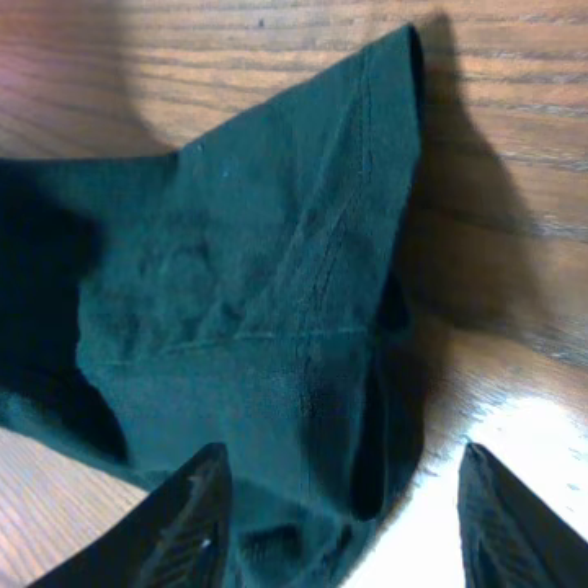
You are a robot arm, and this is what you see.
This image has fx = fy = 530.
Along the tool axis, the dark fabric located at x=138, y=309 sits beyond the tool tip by eleven centimetres.
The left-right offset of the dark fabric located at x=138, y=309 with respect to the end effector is eight centimetres to the left.
